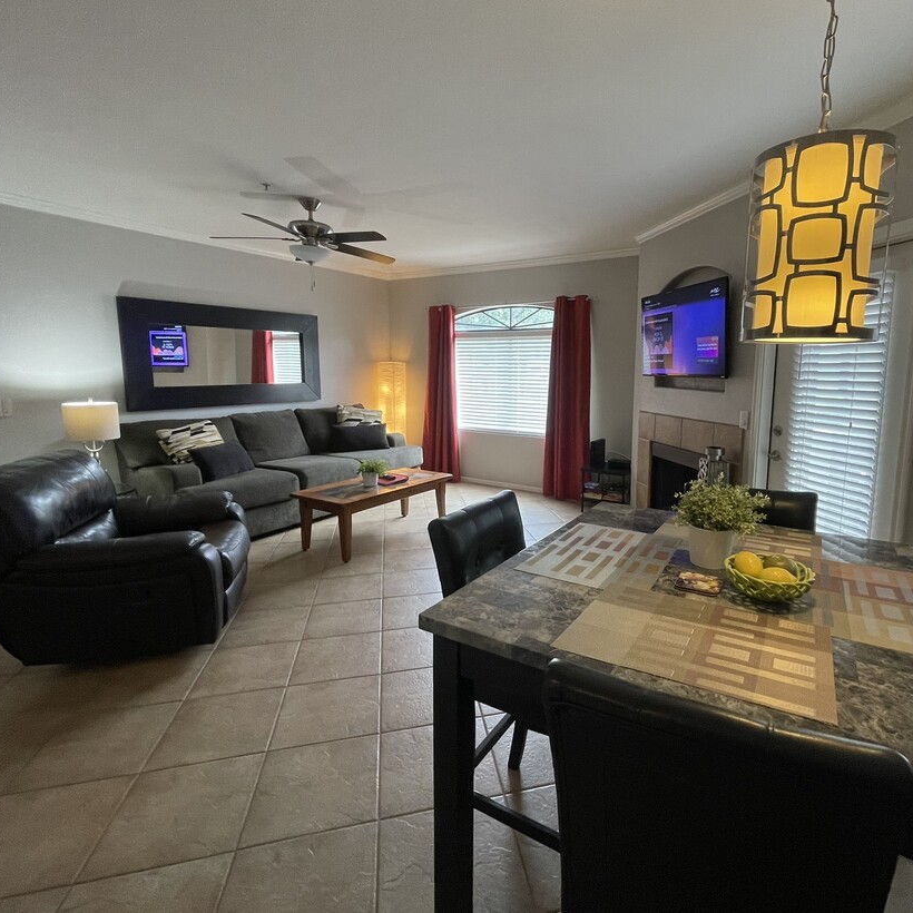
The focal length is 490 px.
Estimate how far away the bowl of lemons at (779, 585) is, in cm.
122.9
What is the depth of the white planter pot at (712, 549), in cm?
143.1
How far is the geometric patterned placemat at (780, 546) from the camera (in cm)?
167.6
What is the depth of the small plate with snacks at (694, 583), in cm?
131.2
